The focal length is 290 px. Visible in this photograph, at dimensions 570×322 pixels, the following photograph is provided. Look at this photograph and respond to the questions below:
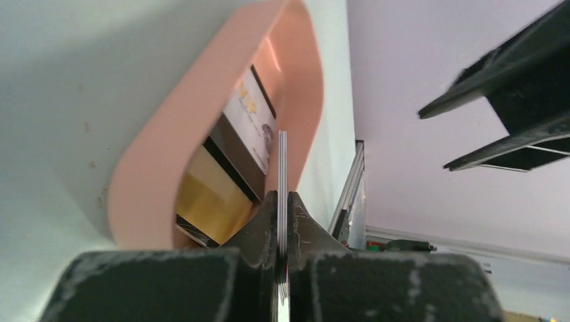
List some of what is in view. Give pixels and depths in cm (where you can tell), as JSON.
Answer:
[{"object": "pink oval tray", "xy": [168, 155], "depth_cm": 11.0}, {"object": "thin grey credit card", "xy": [283, 161]}]

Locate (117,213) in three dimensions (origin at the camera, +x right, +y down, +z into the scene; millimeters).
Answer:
(-65, 20, 111)

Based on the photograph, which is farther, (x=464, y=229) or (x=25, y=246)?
(x=464, y=229)

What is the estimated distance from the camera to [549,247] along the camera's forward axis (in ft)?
2.165

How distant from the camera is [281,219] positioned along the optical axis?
0.101 meters

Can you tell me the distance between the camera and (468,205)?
674 millimetres

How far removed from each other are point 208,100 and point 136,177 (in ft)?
0.142

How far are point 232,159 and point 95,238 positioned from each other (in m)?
0.077

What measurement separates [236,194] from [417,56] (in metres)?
0.499

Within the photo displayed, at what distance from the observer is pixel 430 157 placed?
642mm

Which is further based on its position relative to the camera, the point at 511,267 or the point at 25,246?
the point at 511,267

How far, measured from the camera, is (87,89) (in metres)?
0.112

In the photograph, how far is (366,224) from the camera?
0.834 metres

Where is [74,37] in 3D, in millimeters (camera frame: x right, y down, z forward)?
(-79, -47, 106)

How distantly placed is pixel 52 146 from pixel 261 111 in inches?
5.32

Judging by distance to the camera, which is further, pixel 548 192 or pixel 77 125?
pixel 548 192

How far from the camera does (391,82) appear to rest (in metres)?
0.579

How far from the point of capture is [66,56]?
10.5cm
